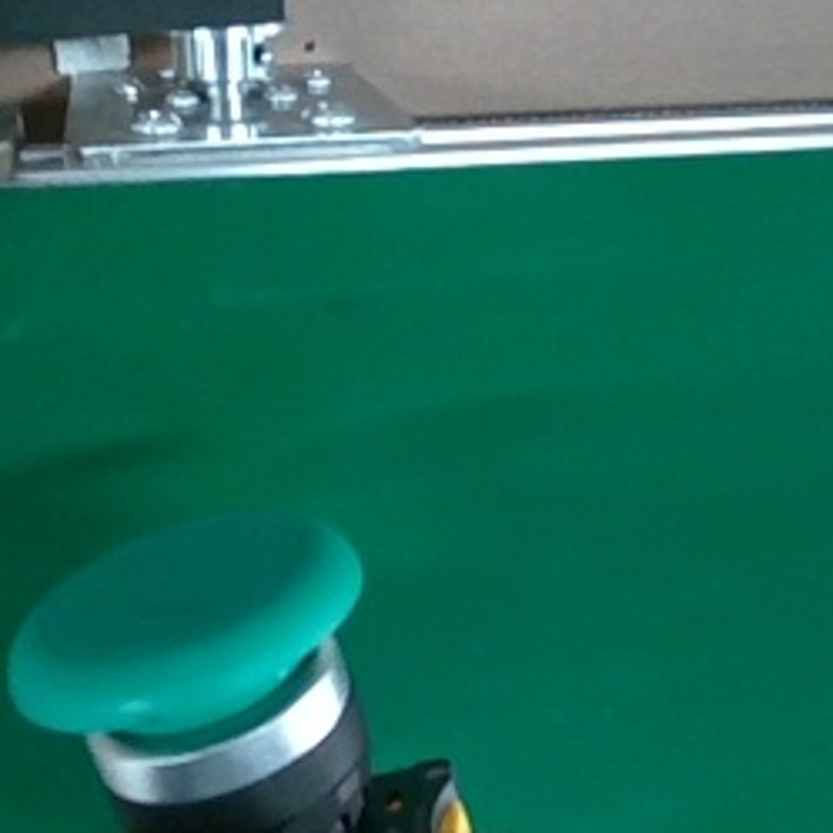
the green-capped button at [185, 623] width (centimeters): 3.9
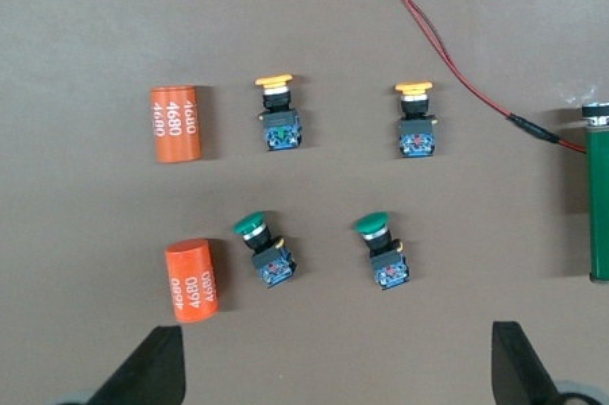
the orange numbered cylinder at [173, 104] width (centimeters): 4.6
